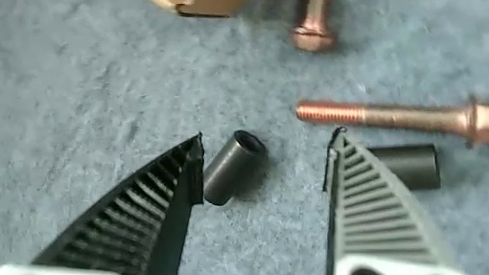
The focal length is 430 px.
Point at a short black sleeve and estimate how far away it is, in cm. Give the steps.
Pixel: (233, 167)
Edge pixels: (206, 200), (257, 137)
Size in the image = sqrt((257 - 206)^2 + (200 - 137)^2) = 81 px
Physical size: about 3.8 cm
Distance from the camera = focal length * physical size / size in the image = 430 * 3.8 / 81 = 20.2 cm
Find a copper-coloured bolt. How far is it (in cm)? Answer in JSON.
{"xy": [394, 116], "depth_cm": 16.8}
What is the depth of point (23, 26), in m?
0.271
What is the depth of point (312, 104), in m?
0.186
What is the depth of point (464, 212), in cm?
16.9
